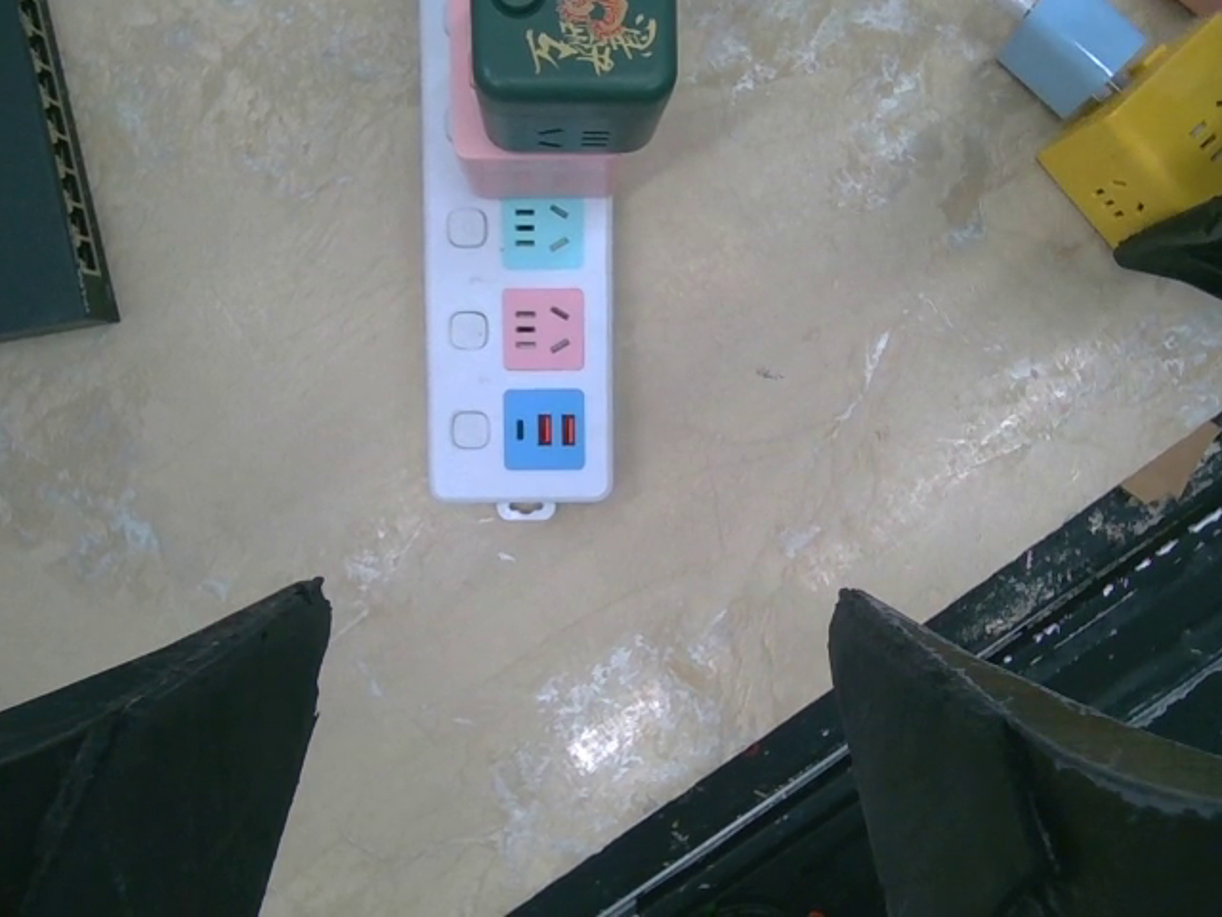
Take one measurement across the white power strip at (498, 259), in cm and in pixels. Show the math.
Real span: about 7.7 cm
Opposite edges: (426, 261), (612, 258)
Span in pixels = sqrt((612 - 426)^2 + (261 - 258)^2) = 186 px
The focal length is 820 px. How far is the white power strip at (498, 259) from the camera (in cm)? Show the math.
Distance = focal length * real span / span in pixels = 820 * 7.7 / 186 = 33.9 cm
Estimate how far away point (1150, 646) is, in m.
0.40
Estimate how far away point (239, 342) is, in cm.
37.2
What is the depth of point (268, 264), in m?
0.37
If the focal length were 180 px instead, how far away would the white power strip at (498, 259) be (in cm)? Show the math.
Distance = focal length * real span / span in pixels = 180 * 7.7 / 186 = 7.5 cm
